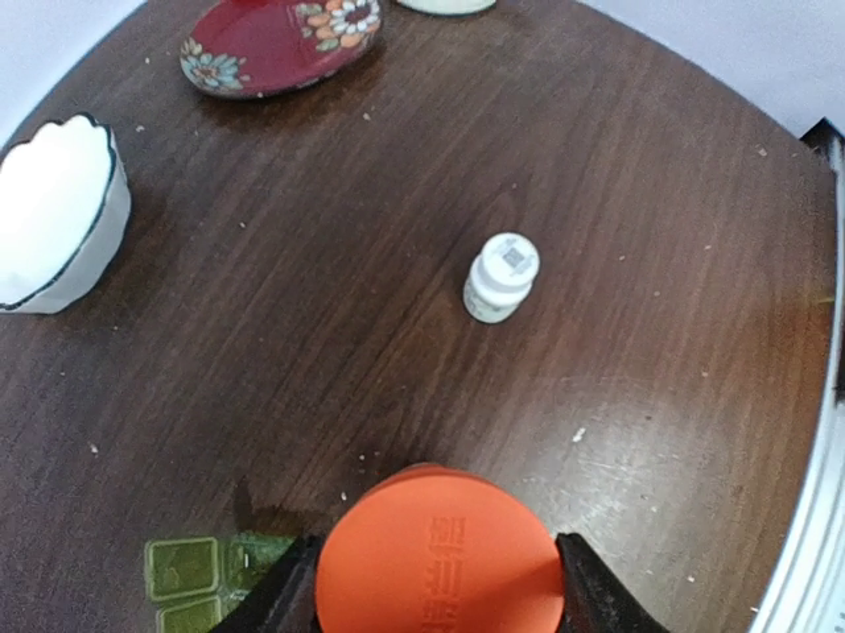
the small white bottle seen at [506, 267] how wide
Reply in plain English. I'd say 0.029 m.
what's the real distance the small white bottle seen at [506, 267] to the red plate seen at [251, 49]
Reply in plain English. About 0.266 m.
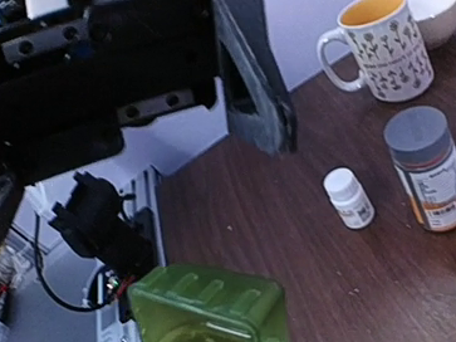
what's the real distance the patterned mug seen at [380, 30] to the small white bottle seen at [346, 194]
Reply in plain English. About 0.195 m.
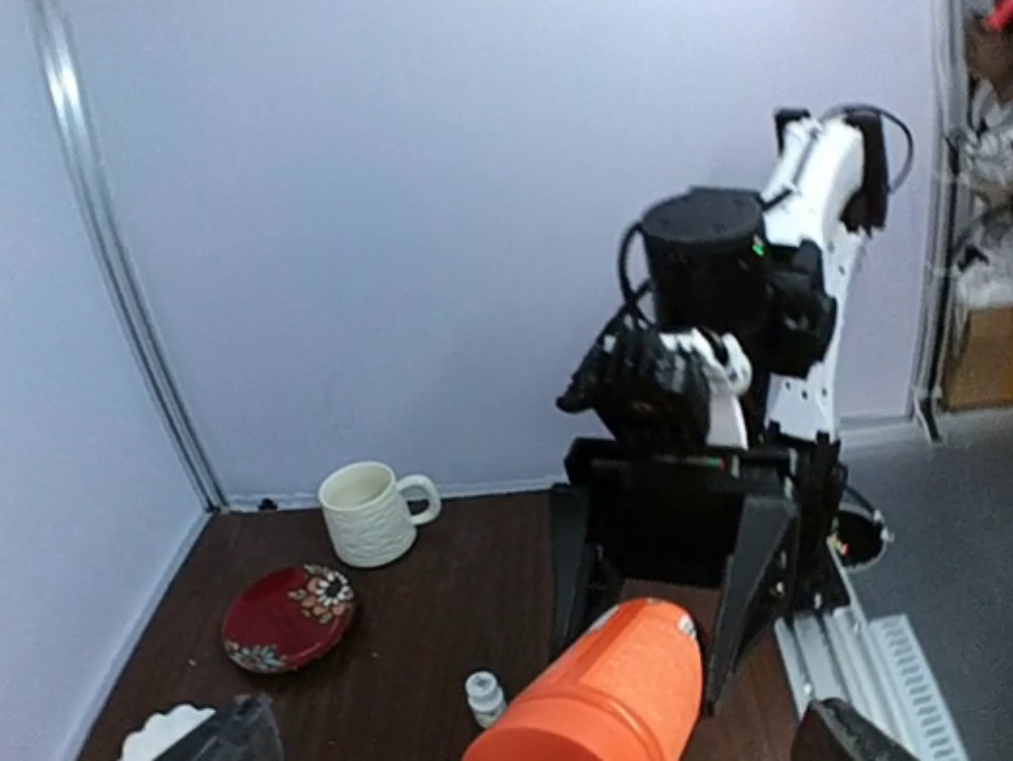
what's the real distance the small white bottle seen at [486, 697] to the red plate seen at [295, 610]
Reply in plain English. About 0.276 m.
